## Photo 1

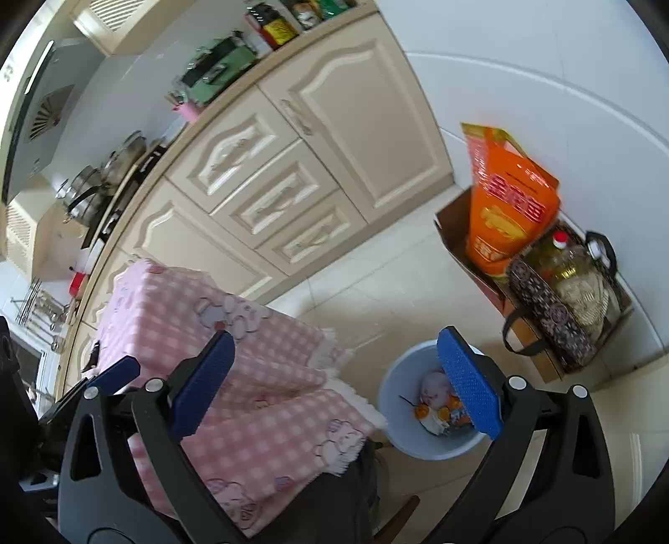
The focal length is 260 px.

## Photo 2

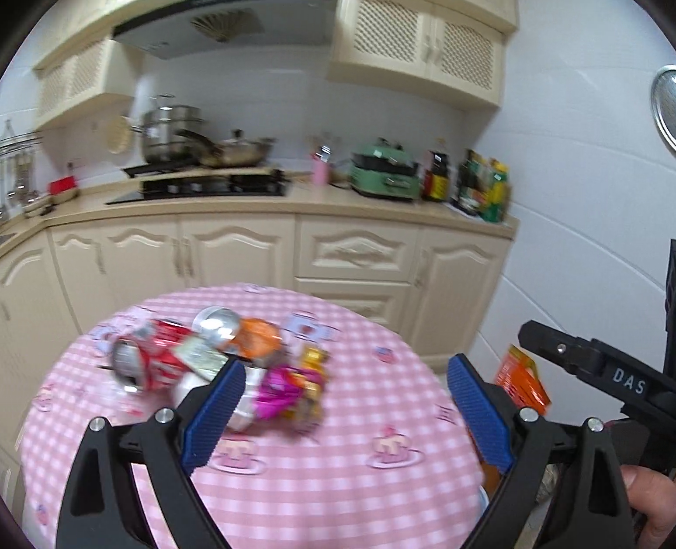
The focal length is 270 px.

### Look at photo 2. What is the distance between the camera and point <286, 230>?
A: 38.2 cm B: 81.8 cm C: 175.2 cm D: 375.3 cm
B

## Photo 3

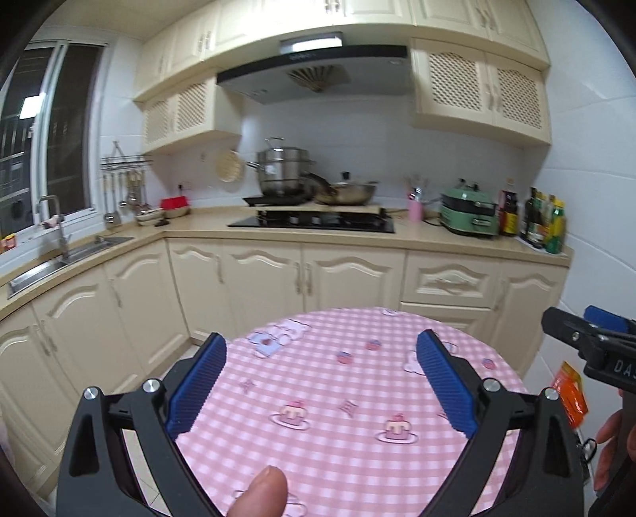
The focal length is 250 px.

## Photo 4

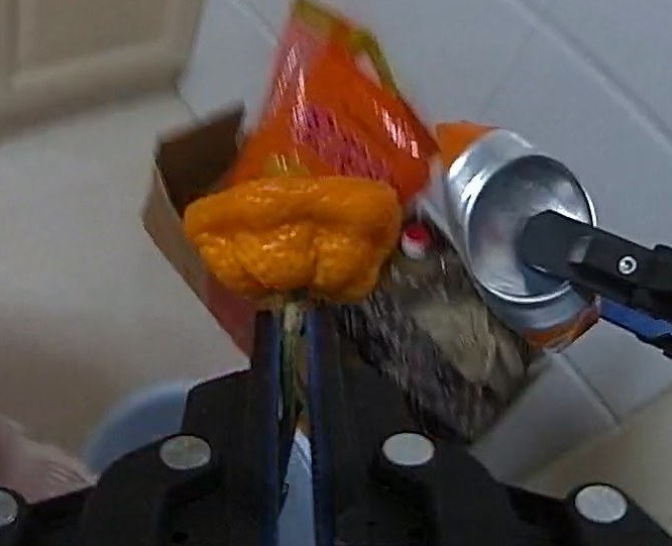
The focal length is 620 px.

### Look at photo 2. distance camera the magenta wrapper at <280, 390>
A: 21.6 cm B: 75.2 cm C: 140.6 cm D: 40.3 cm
A

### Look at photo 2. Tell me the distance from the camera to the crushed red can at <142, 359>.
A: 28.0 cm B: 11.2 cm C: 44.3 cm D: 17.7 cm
D

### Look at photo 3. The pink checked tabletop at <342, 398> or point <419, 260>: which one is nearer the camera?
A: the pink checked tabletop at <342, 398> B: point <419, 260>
A

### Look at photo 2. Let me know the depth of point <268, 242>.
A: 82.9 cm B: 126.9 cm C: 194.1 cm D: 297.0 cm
A

